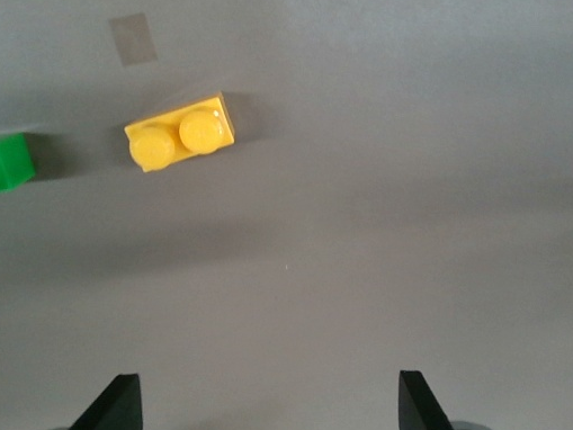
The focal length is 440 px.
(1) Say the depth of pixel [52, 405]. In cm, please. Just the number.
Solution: 38.6
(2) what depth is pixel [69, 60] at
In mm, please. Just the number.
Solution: 293
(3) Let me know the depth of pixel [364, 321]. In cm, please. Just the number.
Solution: 39.4
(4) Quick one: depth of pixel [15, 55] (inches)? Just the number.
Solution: 11.4
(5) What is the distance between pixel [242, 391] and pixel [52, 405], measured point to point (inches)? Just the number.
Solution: 6.5
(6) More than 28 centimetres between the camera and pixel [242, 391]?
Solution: yes
